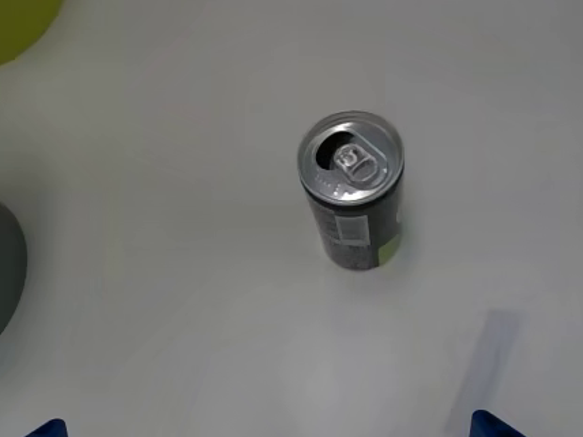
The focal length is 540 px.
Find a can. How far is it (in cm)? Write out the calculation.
Position in the image: (352, 176)
Edge pixels: (305, 190), (401, 190)
Size in the image = 401 − 305 = 96 px
True size ≈ 4.7 cm
Distance = focal length × true size / size in the image = 540 × 4.7 / 96 = 26.4 cm
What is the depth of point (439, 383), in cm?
31.3
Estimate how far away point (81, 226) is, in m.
0.402
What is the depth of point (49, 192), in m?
0.418
